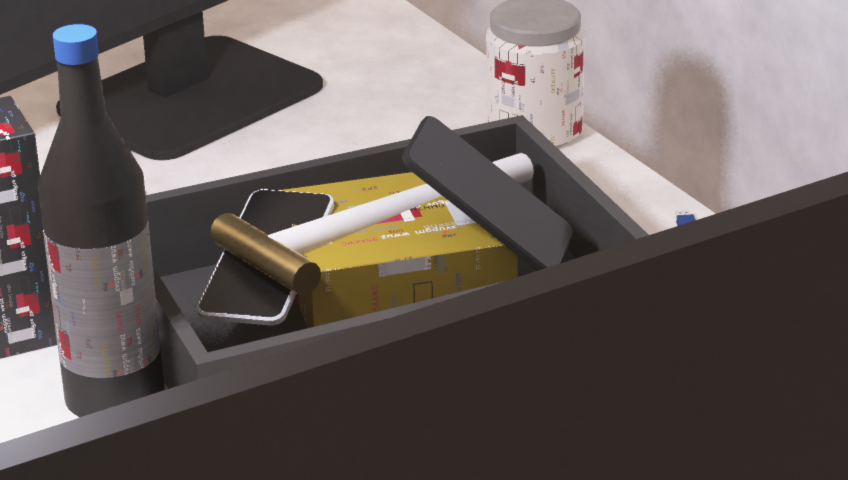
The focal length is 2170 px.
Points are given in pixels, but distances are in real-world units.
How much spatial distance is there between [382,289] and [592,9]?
75.2 cm

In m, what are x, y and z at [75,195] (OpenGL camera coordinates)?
(-0.246, 0.031, -1.532)

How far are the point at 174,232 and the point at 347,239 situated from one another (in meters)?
0.165

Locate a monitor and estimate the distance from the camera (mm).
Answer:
[173,76], 2079 mm

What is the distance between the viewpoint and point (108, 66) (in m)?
2.168

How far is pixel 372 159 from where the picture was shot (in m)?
1.833

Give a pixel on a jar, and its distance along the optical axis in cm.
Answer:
[537,66], 194.2 cm

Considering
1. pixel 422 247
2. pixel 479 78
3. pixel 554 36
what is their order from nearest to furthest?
1. pixel 422 247
2. pixel 554 36
3. pixel 479 78

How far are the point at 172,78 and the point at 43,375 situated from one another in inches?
18.75

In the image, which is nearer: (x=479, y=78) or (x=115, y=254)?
(x=115, y=254)

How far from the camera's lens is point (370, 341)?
105.3 cm

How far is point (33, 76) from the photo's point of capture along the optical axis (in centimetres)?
193.7

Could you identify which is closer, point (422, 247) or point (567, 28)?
point (422, 247)

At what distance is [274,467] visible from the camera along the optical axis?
41.25 inches

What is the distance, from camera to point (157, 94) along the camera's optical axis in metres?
2.086

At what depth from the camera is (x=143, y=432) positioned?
998 mm

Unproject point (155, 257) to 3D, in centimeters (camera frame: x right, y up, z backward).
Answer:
(-22.1, -1.4, -179.2)

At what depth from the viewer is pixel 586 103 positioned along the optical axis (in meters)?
2.415

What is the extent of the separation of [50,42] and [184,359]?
0.466 m
